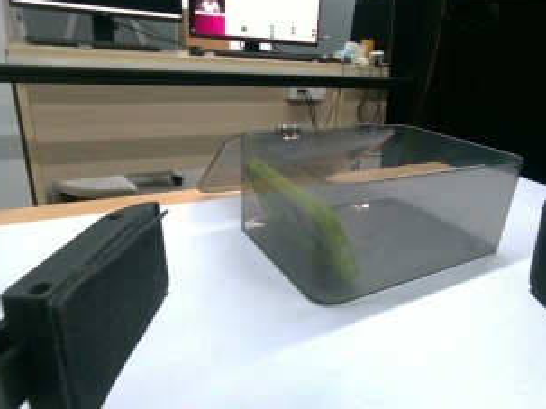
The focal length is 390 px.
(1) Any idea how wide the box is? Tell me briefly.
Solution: The true width of the box is 256 mm.
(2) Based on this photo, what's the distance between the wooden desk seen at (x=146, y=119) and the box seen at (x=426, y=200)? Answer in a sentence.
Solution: The direct distance between the wooden desk and the box works out to 1283 mm.
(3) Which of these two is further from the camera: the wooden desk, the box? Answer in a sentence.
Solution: Depth comparison of the wooden desk and the box: the farther is the wooden desk.
